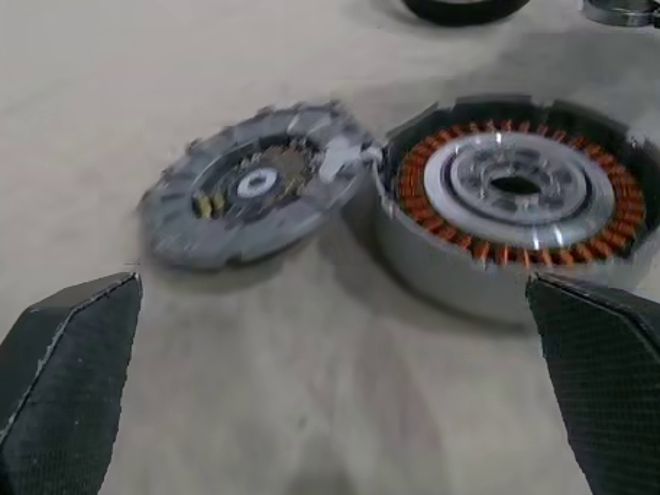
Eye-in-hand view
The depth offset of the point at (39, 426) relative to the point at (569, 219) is -10.8cm.
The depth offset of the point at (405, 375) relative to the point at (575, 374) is 7.9cm.
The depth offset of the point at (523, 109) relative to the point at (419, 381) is 3.7cm.
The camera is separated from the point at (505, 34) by 31.5cm.
